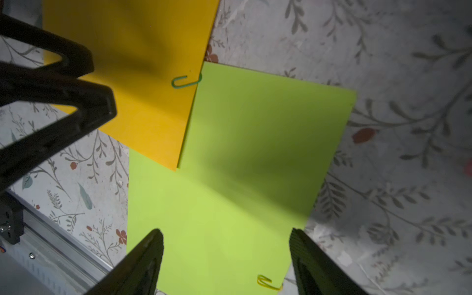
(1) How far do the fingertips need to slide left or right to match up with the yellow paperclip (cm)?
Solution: Right: 2.7 cm.
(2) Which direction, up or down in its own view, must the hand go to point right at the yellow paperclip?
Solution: Down.
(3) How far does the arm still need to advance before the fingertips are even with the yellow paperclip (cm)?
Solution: 1.2 cm.
